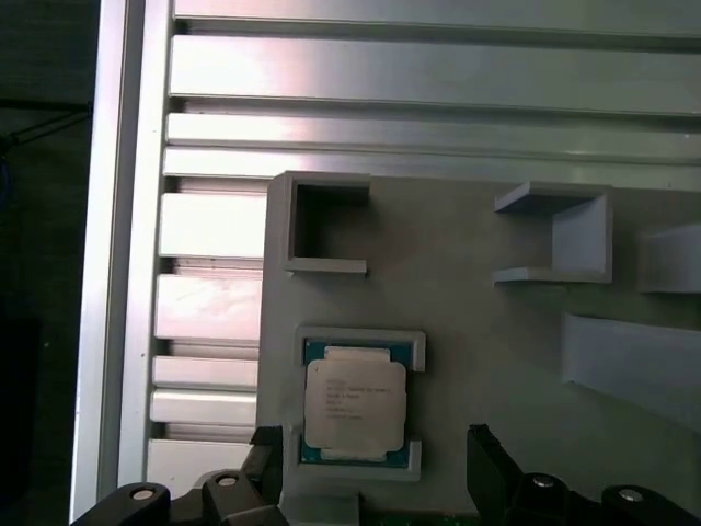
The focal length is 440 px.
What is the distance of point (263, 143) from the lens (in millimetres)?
215

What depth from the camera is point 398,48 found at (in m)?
0.215

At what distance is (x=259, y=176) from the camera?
21.4cm

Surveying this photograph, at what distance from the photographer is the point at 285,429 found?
0.199 m

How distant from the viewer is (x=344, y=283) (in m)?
0.204

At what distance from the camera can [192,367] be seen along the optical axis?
0.210 m

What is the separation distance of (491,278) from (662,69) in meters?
0.137

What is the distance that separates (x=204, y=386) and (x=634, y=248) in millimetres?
216

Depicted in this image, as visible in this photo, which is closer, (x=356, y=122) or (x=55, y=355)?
(x=356, y=122)

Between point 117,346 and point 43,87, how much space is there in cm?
122.4

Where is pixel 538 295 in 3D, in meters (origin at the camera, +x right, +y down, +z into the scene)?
(0.089, 0.013, 0.203)

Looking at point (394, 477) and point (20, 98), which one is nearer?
point (394, 477)

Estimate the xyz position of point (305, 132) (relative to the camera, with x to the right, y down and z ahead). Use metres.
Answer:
(-0.021, -0.067, 0.215)

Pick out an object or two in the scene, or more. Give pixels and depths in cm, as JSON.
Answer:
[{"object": "cpu", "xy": [355, 408], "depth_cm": 18.6}]

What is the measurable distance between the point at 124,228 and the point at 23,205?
3.679 ft

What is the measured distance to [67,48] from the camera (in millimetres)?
1106

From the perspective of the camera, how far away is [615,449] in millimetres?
200

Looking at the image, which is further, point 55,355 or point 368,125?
point 55,355
